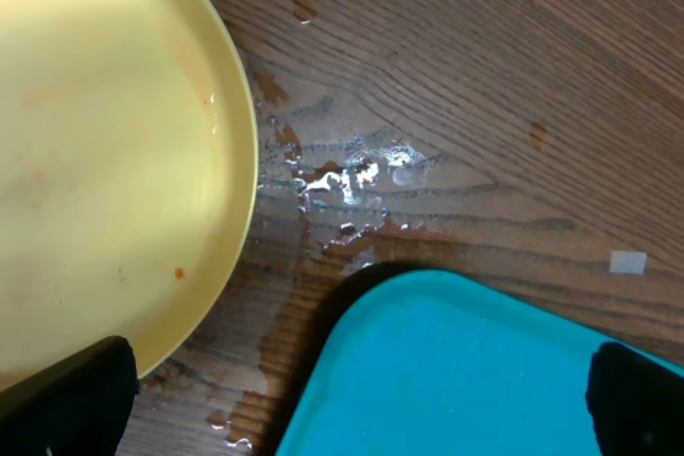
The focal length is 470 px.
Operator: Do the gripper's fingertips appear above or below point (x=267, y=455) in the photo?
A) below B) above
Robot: B)
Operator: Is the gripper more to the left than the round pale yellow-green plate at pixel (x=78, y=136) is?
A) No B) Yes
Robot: A)
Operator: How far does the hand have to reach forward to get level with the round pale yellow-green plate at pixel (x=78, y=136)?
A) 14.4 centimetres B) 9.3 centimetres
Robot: B)
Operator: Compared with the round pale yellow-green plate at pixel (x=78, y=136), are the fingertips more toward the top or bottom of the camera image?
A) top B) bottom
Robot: B)
